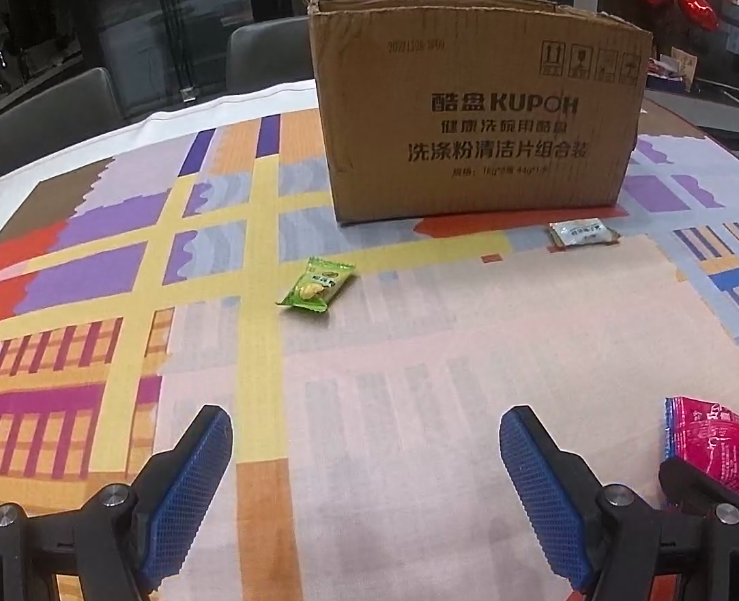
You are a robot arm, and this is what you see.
Between the spot at pixel (610, 57) and the spot at pixel (178, 227), the greater distance from the camera belongs to the spot at pixel (178, 227).
The z-distance from the camera to the spot at pixel (98, 408) is 201 mm.
Measured from the camera, the spot at pixel (470, 449) is 177 mm away.
Behind the spot at pixel (536, 476), at a greater camera distance, sits the spot at pixel (673, 309), by 140 mm.
